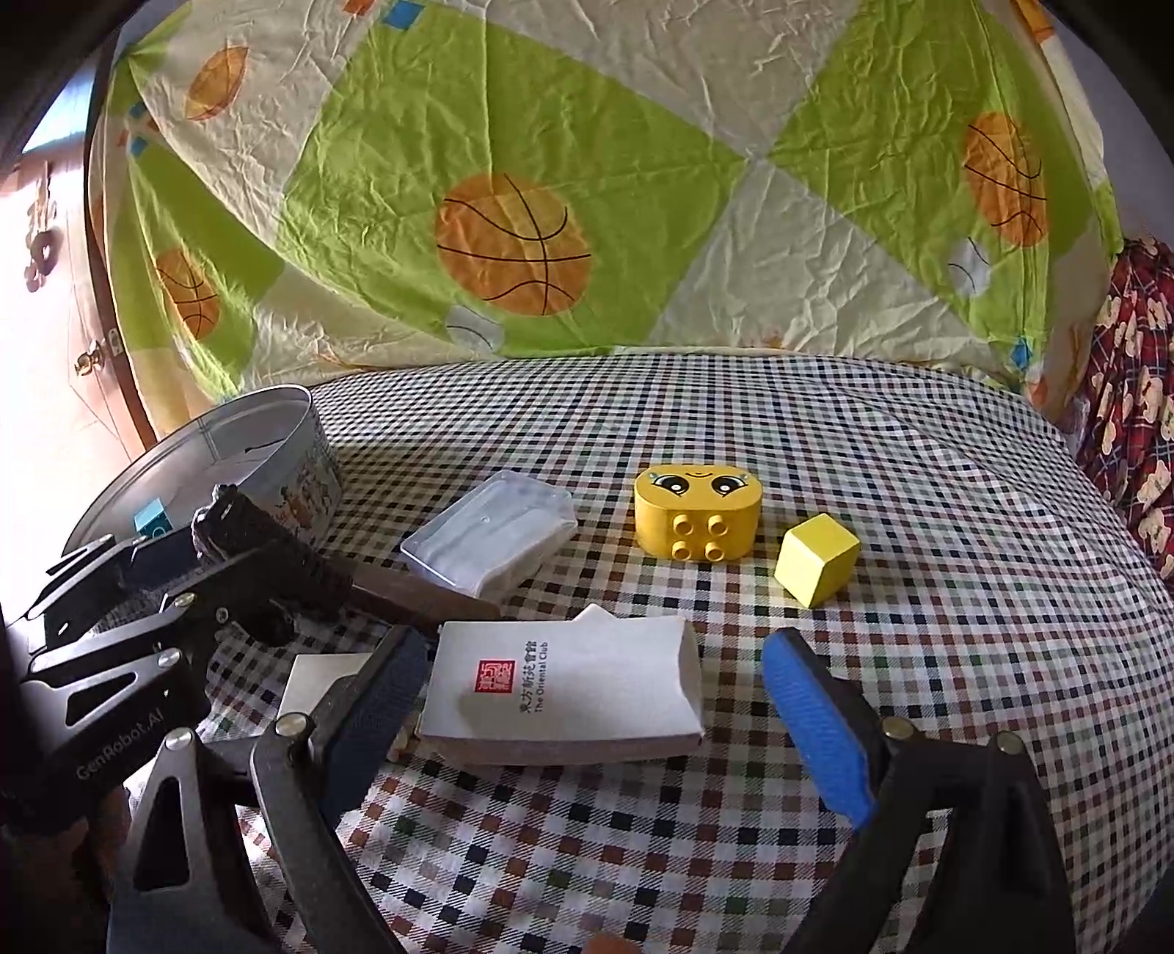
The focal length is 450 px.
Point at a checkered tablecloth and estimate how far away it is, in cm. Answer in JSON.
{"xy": [918, 469], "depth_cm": 26.1}
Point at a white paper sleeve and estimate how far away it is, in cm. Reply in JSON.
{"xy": [566, 690], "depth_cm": 11.4}
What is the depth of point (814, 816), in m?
0.11
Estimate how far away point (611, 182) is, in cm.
33.6
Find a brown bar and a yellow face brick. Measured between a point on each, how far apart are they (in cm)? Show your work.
Brown bar: at (417, 598), depth ≈ 17.6 cm
Yellow face brick: at (696, 514), depth ≈ 19.9 cm
Gap across the image ≈ 12.5 cm
Depth gap = 19.9 − 17.6 = 2.3 cm
Distance = √(gap across the image² + depth gap²) = √(12.5² + 2.3²) = 12.7 cm
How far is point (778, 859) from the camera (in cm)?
10.0
